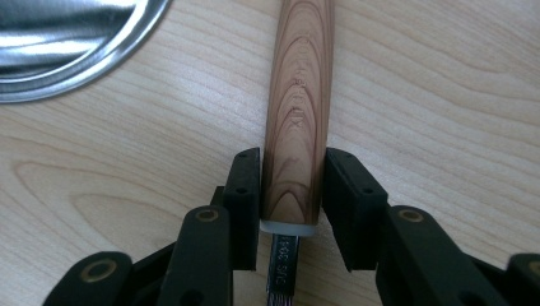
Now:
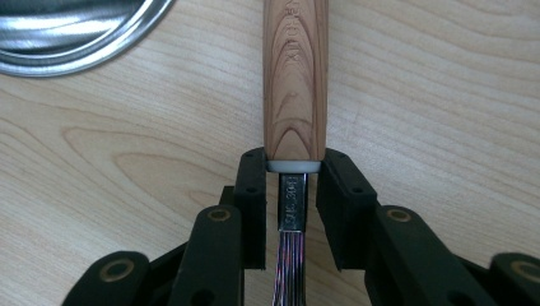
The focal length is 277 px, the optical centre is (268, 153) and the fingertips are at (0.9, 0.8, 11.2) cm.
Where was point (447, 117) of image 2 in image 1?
[435, 173]
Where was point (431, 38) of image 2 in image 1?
[419, 90]
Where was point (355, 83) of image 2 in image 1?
[342, 131]
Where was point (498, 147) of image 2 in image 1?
[484, 205]
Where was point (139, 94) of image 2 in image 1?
[107, 129]
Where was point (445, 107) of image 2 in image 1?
[431, 161]
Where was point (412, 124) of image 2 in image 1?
[398, 178]
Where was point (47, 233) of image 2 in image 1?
out of view
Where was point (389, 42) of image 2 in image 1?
[377, 90]
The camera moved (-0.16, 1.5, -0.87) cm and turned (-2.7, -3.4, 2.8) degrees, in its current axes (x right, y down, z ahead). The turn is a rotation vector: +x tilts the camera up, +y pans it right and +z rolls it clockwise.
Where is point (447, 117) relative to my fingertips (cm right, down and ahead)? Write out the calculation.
In image 1: (435, 173)
Lens distortion: small
Without the rotation = (435, 173) rotated by (2.7, 3.4, -2.8) degrees = (458, 152)
Disparity in y = 152 - 117 = 35 px
Pixels from centre = 152 - 153 = -1 px
Depth = (focal length * move down - pixels from centre * move ahead) / disparity = (277 * 1.5 - (-1) * (-0.87)) / 35 = (415.5 - 0.87) / 35 = 414.63 / 35 = 11.8 cm
Right of the camera = (x - centre x) * depth / focal length = (447 - 268) * 11.8 / 277 = 7.6 cm
Down from the camera = (y - centre y) * depth / focal length = (117 - 153) * 11.8 / 277 = -1.5 cm
From the fingertips = (right, down, depth) - fingertips = (7.6, -1.5, 11.8) - (0.9, 0.8, 11.2) = (6.7, -2.3, 0.6) cm
Is that point where the fingertips would close? no
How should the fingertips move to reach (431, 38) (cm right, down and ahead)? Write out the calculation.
In image 1: (419, 90)
Lens distortion: small
Without the rotation = (419, 90) rotated by (2.7, 3.4, -2.8) degrees = (439, 66)
Disparity in y = 66 - 38 = 28 px
Pixels from centre = 66 - 153 = -87 px
Depth = (focal length * move down - pixels from centre * move ahead) / disparity = (277 * 1.5 - (-87) * (-0.87)) / 28 = (415.5 - 75.69) / 28 = 339.81 / 28 = 12.1 cm
Right of the camera = (x - centre x) * depth / focal length = (431 - 268) * 12.1 / 277 = 7.1 cm
Down from the camera = (y - centre y) * depth / focal length = (38 - 153) * 12.1 / 277 = -5.0 cm
From the fingertips = (right, down, depth) - fingertips = (7.1, -5.0, 12.1) - (0.9, 0.8, 11.2) = (6.2, -5.8, 0.9) cm
Is that point where the fingertips would close? no
